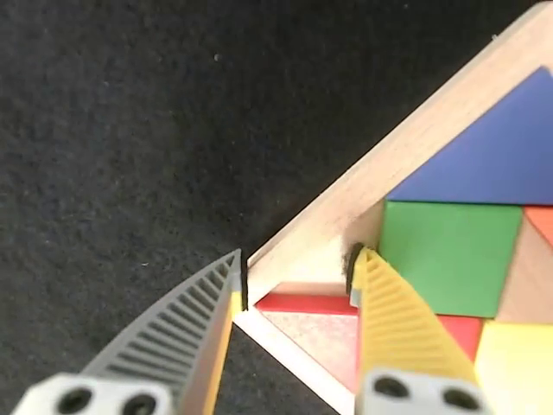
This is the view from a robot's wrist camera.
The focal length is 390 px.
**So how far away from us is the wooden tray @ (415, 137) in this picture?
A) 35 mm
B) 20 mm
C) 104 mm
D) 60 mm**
C)

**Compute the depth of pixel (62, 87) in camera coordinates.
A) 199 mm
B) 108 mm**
B)

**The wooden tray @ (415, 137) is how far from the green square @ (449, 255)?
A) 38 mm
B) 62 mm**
A)

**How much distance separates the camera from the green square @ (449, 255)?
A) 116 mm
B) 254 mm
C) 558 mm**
A)

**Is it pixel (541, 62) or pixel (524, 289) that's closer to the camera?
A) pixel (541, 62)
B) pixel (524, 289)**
A)

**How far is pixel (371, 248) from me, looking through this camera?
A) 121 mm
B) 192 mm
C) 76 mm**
A)

